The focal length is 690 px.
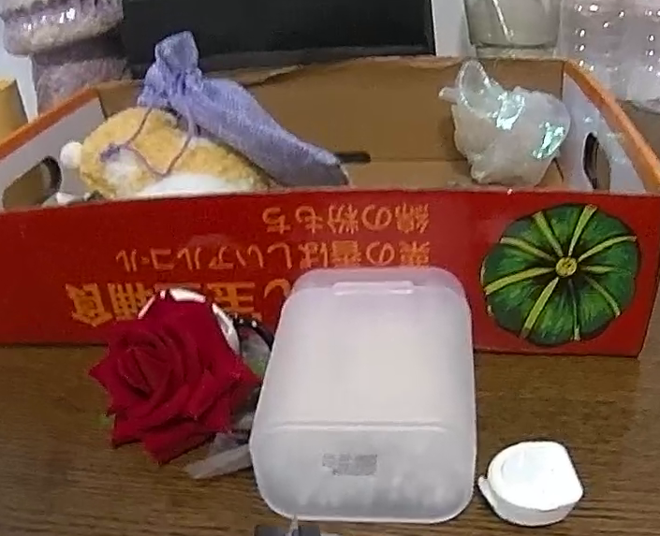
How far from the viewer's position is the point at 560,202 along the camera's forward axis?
0.761 ft

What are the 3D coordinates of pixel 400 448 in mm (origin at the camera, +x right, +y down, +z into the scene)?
(19, 49, 184)

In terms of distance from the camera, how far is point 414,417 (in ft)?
0.61

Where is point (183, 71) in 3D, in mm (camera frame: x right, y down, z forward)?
(-76, -106, 355)

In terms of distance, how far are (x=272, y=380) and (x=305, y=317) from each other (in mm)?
27

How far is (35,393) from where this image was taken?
0.27 m

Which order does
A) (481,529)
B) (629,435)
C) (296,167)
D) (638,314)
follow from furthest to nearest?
(296,167), (638,314), (629,435), (481,529)

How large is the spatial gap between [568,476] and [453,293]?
7.2 cm

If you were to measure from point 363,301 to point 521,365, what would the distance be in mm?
77

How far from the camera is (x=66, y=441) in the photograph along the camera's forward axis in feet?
0.80

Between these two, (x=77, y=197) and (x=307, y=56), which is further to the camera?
(x=307, y=56)

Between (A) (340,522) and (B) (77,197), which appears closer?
(A) (340,522)

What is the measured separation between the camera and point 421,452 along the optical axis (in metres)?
0.18

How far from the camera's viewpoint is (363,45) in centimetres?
54.3

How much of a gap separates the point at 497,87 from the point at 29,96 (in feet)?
1.90

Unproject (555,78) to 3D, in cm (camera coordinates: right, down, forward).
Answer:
(14.6, -12.7, 42.8)

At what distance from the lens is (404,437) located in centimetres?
18.4

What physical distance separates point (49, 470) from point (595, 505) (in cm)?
18.9

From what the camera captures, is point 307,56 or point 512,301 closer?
point 512,301

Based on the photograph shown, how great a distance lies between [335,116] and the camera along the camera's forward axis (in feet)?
1.52

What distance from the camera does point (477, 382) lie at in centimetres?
25.5

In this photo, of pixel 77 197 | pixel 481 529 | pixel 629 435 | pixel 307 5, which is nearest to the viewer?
pixel 481 529

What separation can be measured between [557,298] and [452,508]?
9.9cm
